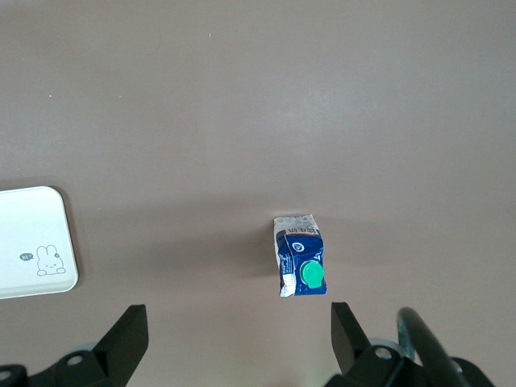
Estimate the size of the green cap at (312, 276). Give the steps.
True size ≈ 3.6 cm
Edge pixels: (312, 261), (312, 288)
Size in the image = 288 - 261 = 27 px
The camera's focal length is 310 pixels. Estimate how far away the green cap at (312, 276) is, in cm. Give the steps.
Distance = focal length · true size / size in the image = 310 · 3.6 / 27 = 41.3 cm
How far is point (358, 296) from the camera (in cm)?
63.4
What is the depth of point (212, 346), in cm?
65.6
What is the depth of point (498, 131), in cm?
58.3
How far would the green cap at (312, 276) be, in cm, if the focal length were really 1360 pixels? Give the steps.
Distance = focal length · true size / size in the image = 1360 · 3.6 / 27 = 181.3 cm
